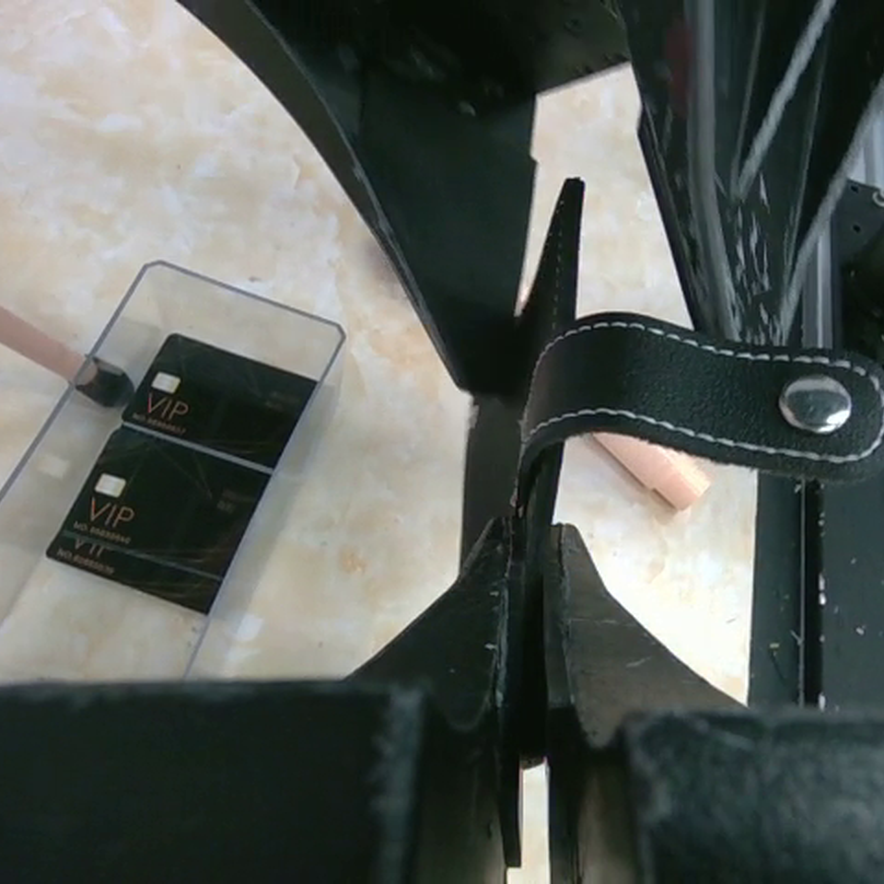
Query: What length does the black credit card @ column 218, row 400 have? Use a full sentence.
Result: In real life, the black credit card @ column 218, row 400 is about 76 millimeters long.
Query: What is the depth value of the black credit card @ column 218, row 400? Use a full sentence.
Result: The camera sees the black credit card @ column 218, row 400 at a depth of 388 millimeters.
